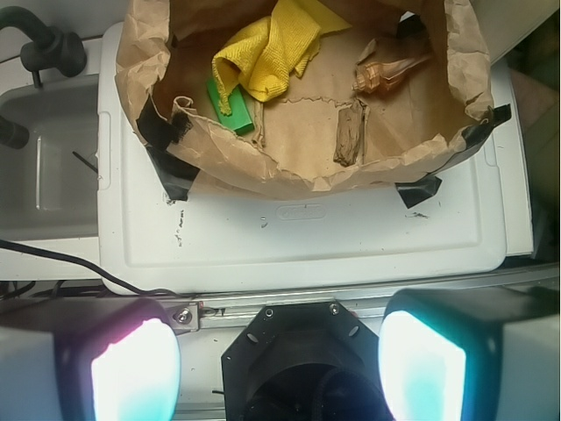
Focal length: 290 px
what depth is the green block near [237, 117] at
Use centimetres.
26.8cm
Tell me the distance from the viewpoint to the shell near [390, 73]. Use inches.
10.4in
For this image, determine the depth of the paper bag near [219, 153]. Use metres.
0.168m
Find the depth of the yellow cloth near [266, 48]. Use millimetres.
256mm
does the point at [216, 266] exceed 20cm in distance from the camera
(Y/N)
Y
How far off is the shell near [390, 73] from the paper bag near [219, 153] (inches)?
7.8in
